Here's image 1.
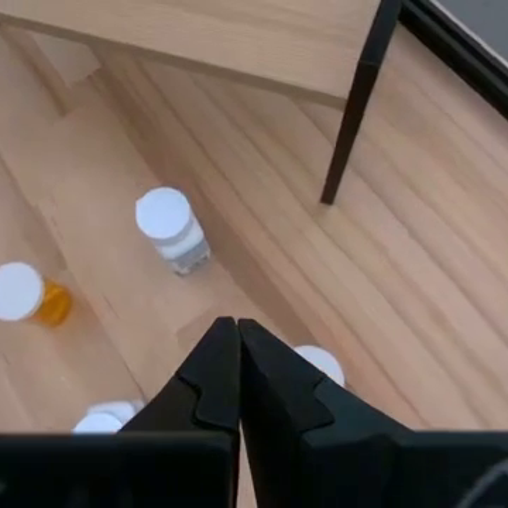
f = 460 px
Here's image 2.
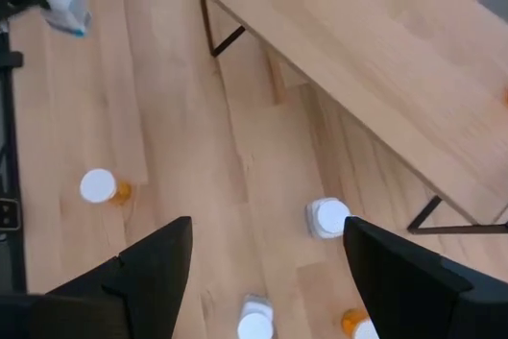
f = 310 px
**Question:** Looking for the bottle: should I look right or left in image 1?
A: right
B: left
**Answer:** B: left

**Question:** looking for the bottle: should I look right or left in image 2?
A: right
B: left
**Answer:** B: left

